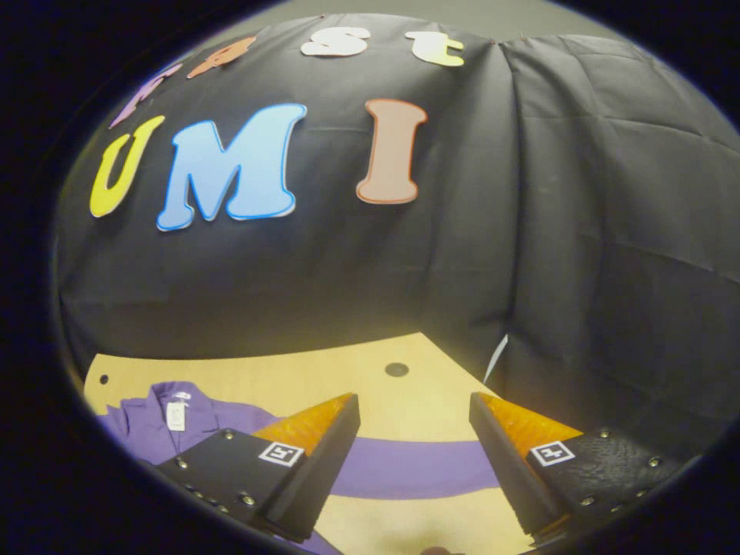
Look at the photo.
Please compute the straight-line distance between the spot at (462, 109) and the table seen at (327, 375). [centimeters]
My estimate is 82.1 cm.

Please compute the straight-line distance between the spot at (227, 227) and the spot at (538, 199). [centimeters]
My estimate is 77.5 cm.

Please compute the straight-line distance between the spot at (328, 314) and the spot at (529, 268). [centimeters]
My estimate is 55.0 cm.

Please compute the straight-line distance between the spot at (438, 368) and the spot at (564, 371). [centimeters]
My estimate is 36.4 cm.

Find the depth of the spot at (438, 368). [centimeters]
49.6 cm.

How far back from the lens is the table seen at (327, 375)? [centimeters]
Around 49.4 cm.

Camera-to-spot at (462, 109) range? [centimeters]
About 48.1 cm.

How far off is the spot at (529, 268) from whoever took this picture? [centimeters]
Maybe 56.5 cm.

